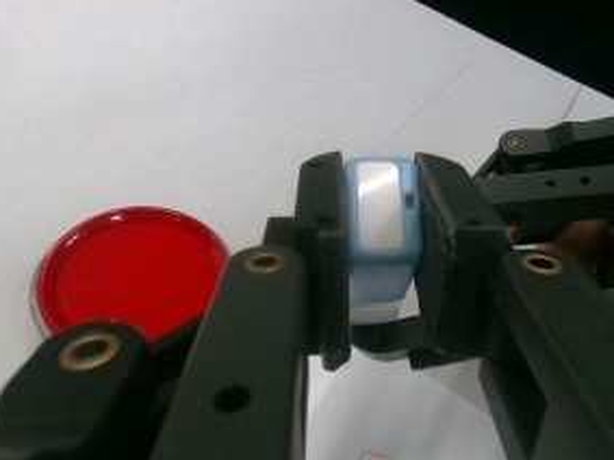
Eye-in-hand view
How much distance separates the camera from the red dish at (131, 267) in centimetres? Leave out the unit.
20.8
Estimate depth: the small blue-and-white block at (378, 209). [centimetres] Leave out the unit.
10.2
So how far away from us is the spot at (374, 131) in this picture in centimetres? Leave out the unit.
31.8
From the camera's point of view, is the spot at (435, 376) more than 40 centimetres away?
nope
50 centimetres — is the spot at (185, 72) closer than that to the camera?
yep
